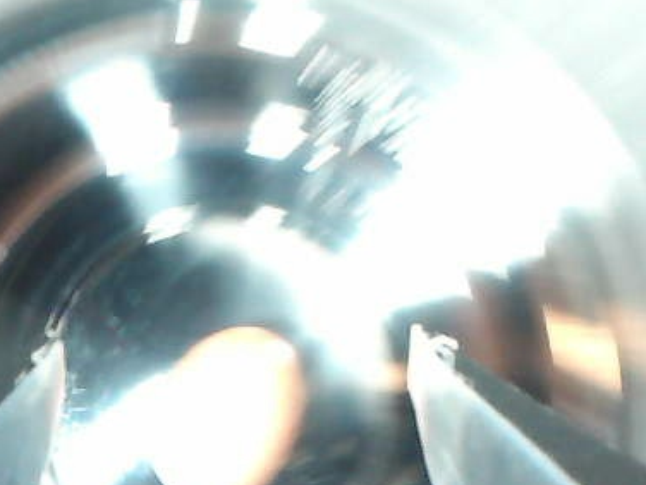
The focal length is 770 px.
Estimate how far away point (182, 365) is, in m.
0.276
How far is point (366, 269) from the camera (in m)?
0.262
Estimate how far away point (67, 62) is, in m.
0.223
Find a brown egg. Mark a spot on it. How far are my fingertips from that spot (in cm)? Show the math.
Where the fingertips would meet: at (250, 353), depth ≈ 13.4 cm
Brown egg: at (234, 394), depth ≈ 27.1 cm
Forward = object depth - fingertip depth = 27.1 - 13.4 = 13.7 cm
Right of the fingertips ≈ -0.6 cm
Down from the fingertips ≈ 4.1 cm
Total distance = sqrt(forward^2 + right^2 + down^2) = sqrt(13.7^2 + (-0.6)^2 + 4.1^2) = 14.3 cm
